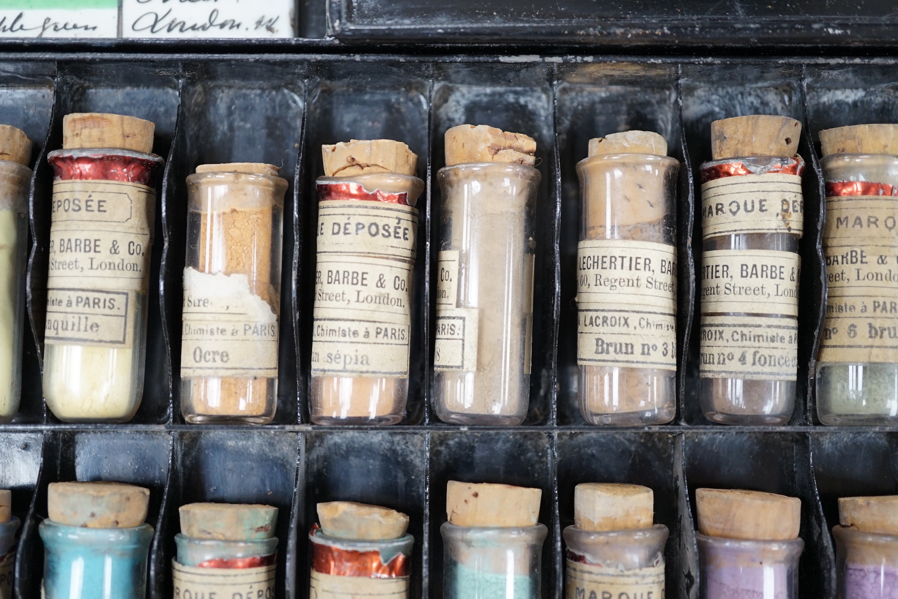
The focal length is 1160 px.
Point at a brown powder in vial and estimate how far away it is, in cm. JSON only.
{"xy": [626, 217], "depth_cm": 24.0}
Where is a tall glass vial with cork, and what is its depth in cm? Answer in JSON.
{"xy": [100, 267], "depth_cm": 23.8}
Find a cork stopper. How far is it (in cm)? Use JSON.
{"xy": [747, 514], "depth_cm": 23.7}
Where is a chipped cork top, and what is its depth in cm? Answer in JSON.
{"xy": [368, 158], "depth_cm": 24.1}
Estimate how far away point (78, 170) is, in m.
0.241
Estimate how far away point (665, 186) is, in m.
0.244
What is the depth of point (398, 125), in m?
0.264
